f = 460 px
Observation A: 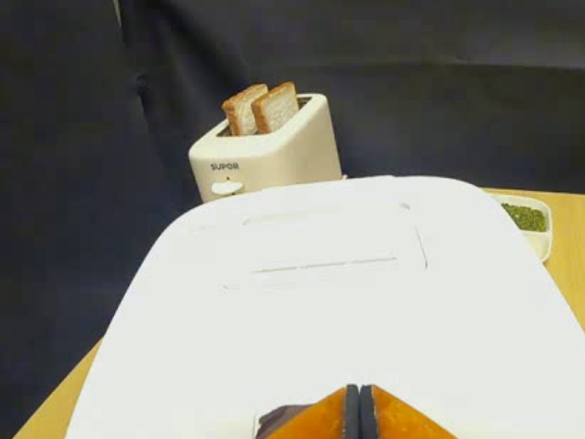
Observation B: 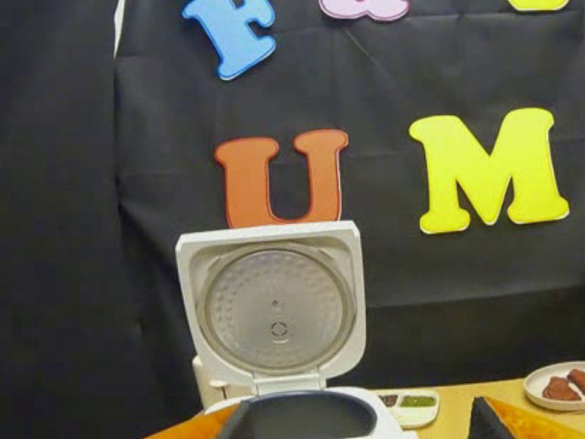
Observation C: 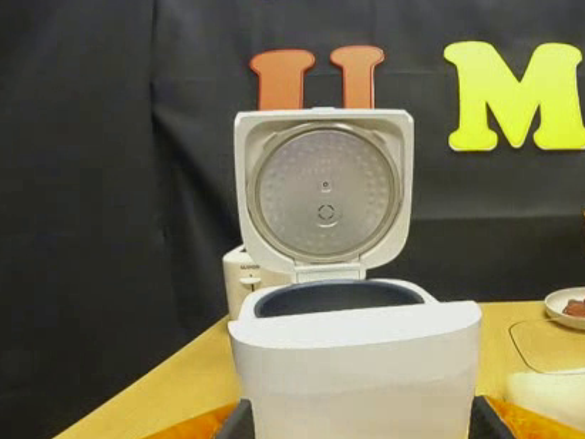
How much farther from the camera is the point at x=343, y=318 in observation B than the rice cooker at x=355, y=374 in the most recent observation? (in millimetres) 242 mm
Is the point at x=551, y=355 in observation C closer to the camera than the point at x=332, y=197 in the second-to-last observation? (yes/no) yes
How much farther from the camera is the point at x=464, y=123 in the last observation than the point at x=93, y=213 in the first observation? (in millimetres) 172 mm
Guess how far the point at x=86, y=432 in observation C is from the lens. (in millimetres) 449 mm
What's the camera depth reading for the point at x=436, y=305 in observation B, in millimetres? 963 mm
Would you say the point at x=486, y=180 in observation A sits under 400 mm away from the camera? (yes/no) no
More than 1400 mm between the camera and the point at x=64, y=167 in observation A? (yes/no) no
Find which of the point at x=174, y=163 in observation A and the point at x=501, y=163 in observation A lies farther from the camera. the point at x=174, y=163 in observation A
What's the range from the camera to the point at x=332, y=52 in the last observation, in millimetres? 1040 mm
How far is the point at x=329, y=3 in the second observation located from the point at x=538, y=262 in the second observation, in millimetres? 904 mm
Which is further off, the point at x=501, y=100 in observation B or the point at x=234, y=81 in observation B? the point at x=234, y=81 in observation B
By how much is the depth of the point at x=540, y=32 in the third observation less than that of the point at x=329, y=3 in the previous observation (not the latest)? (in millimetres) 164 mm
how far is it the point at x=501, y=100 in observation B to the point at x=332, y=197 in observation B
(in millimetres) 485 mm
